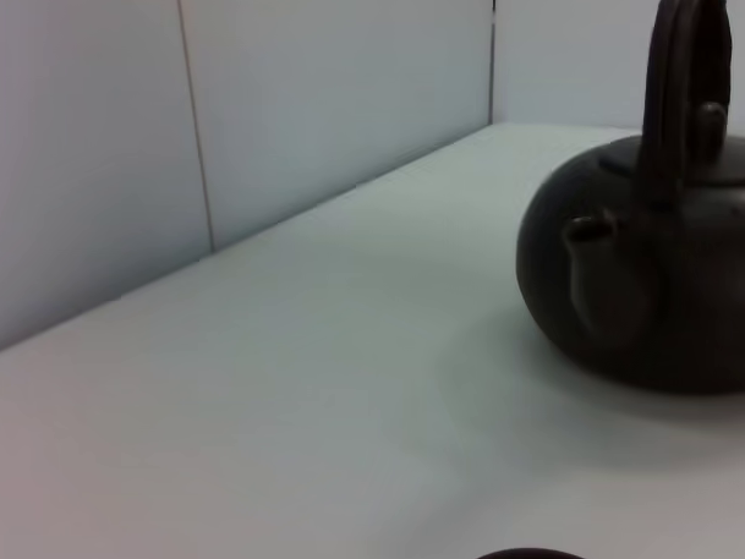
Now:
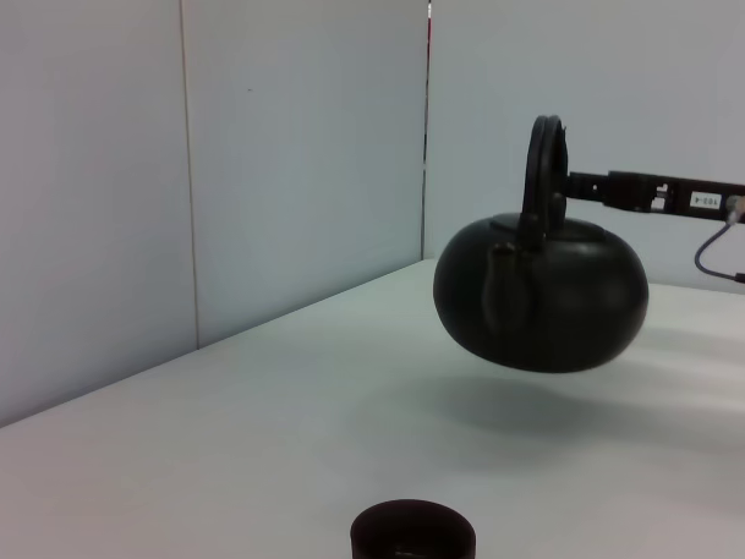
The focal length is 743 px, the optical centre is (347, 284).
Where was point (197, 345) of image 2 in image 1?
[211, 246]
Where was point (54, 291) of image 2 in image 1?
[0, 190]
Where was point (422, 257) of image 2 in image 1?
[491, 120]
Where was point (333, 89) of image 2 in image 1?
out of view
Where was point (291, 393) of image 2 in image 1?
[331, 317]
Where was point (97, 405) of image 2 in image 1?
[74, 340]
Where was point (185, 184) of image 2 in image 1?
[175, 31]
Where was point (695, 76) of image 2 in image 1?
out of view
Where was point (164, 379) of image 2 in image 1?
[165, 299]
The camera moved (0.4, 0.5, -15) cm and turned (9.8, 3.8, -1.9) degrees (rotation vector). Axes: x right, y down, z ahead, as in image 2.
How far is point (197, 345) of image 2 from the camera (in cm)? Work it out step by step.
In image 1: (211, 246)
Lens distortion: small
Corrected for the turn = (211, 246) rotated by (-9.8, -3.8, 1.9) degrees = (158, 369)
Disparity in x = 158 − 197 = -39 px
Pixels from centre = 158 − 347 = -189 px
Depth = (focal length × move right − pixels from centre × move ahead) / disparity = (743 × 0.4 − (-189) × (-15)) / (-39) = (297.2 − 2835) / (-39) = -2537.8 / (-39) = 65.1 cm
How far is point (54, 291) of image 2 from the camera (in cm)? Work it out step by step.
In image 1: (0, 190)
Lens distortion: small
Corrected for the turn = (0, 190) rotated by (-9.8, -3.8, 1.9) degrees = (-58, 304)
Disparity in x = -58 − 54 = -112 px
Pixels from centre = -58 − 347 = -405 px
Depth = (focal length × move right − pixels from centre × move ahead) / disparity = (743 × 0.4 − (-405) × (-15)) / (-112) = (297.2 − 6075) / (-112) = -5777.8 / (-112) = 51.6 cm
